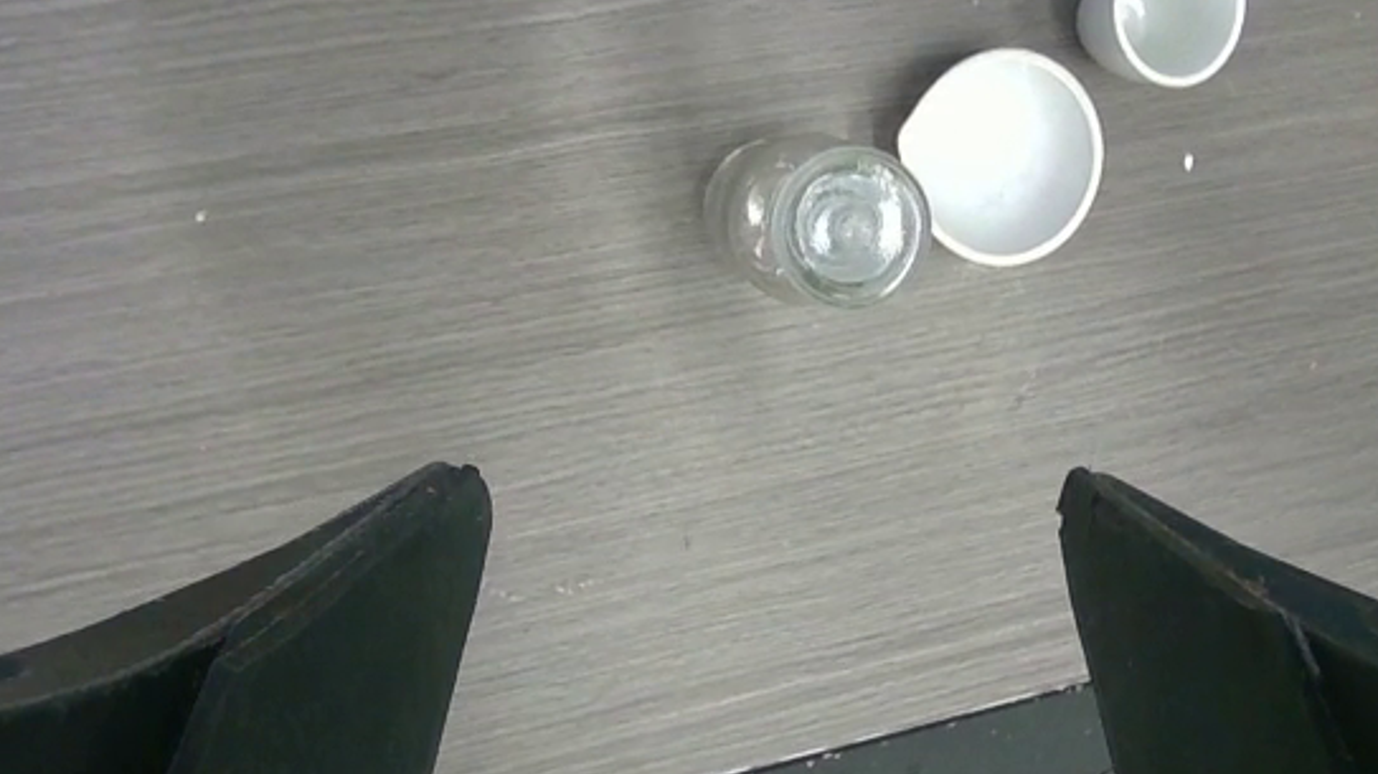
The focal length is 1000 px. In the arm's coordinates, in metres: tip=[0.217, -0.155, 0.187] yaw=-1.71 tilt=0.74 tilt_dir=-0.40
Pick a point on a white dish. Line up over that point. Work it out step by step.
White dish: at (1003, 135)
Spot straight below the gripper: (651, 334)
Gap right in the picture ≈ 0.109 m
Gap up in the picture ≈ 0.062 m
Picture right, in the arm's axes = (cos(yaw), sin(yaw)) = (cos(-1.71), sin(-1.71)) = (-0.139, -0.990)
Picture up, in the arm's axes = (-sin(yaw), cos(yaw)) = (0.990, -0.139)
Move = gap right · picture right + gap up · picture up = 0.109 · (-0.139, -0.990) + 0.062 · (0.990, -0.139) = (0.046, -0.117) m
New position = tip + move = (0.217, -0.155) + (0.046, -0.117) = (0.263, -0.272) m
Distance to move = √(0.046² + (-0.117)²) = 0.126 m
Lined up to begin with (within 0.02 m)? 0.126 ≥ 0.02, so no
